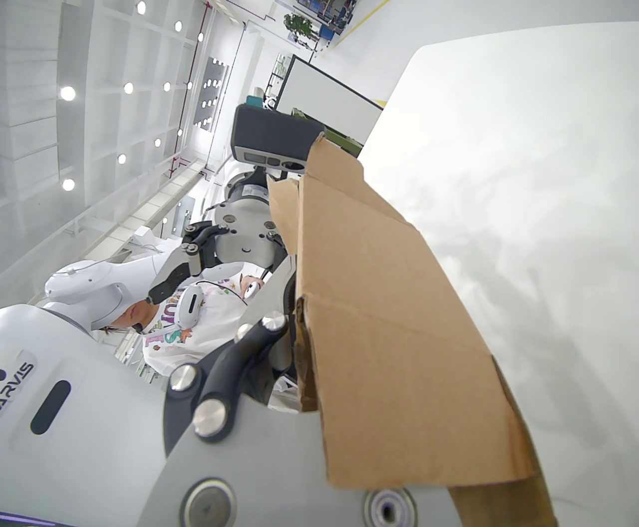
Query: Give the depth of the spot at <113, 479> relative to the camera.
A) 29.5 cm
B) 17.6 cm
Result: A
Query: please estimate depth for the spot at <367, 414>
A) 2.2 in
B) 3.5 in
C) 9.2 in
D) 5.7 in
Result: A
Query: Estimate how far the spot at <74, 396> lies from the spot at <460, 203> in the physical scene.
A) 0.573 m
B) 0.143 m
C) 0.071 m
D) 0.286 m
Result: A
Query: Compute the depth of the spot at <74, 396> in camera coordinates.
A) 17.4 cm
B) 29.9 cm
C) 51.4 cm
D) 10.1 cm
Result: B
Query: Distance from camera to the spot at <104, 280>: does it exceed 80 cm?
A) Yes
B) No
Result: B
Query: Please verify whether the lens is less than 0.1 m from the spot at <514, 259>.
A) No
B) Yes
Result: A
